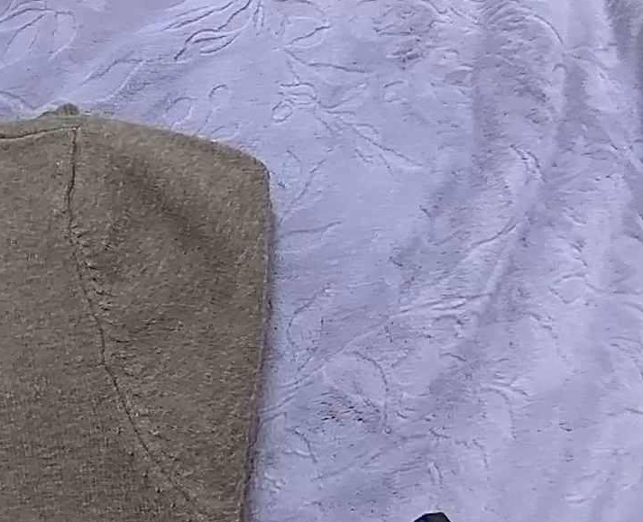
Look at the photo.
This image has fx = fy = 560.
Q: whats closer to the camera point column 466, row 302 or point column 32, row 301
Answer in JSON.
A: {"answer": "point column 32, row 301"}
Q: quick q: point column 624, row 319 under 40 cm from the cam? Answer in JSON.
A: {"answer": true}
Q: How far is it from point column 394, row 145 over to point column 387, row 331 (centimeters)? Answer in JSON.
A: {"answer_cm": 10.1}
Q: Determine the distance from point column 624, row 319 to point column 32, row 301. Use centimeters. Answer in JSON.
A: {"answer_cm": 28.5}
